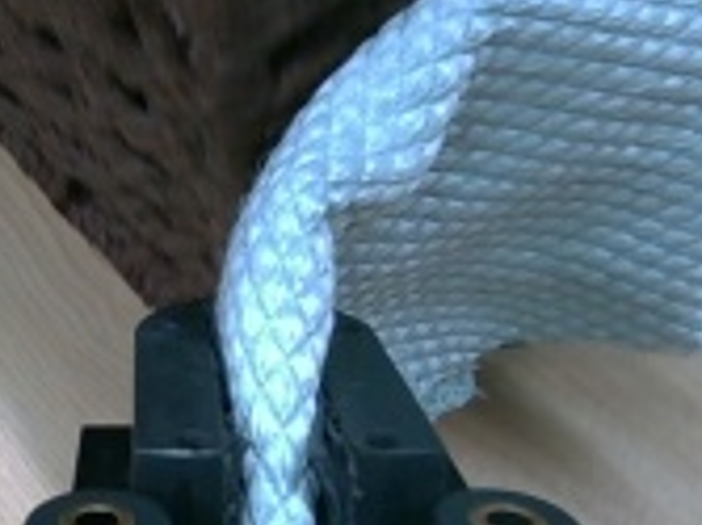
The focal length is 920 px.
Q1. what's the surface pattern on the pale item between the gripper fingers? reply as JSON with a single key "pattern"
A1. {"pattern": "crisscross weave"}

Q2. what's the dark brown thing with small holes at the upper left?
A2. It looks like a piece of brown, knit-like cloth.

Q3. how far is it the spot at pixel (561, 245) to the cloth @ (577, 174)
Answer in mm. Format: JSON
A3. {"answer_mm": 16}

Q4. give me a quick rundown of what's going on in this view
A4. A black gripper at the bottom is pinching the edge of a pale, folded woven material, which spreads off to the right. A dark brown textured cloth lies at the upper left. Both are over a light wood-look surface.

